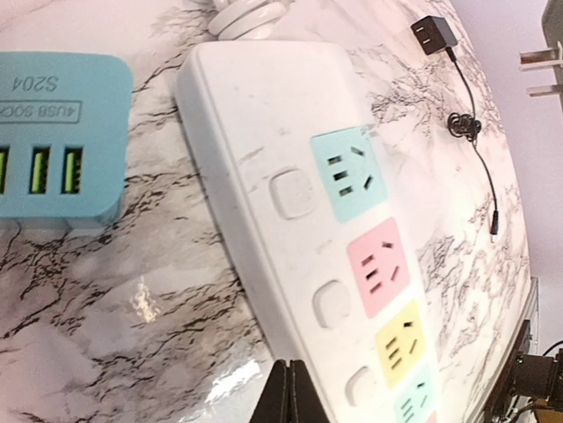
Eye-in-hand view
i need the depth for the spot at pixel (253, 259)
Report lengths in inches. Format: JSON
Answer: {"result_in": 3.8}
Depth order question: does the spot at pixel (52, 126) come after the spot at pixel (157, 213) going away from the camera? Format: JSON
Answer: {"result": false}
Estimate the real-world distance between the spot at pixel (157, 213) and the spot at pixel (445, 145). Report lengths in inches. Format: JSON
Answer: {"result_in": 9.2}
Hey, which is nearer the camera, the spot at pixel (214, 39) or the spot at pixel (86, 399)? Format: JSON
Answer: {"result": "spot at pixel (86, 399)"}
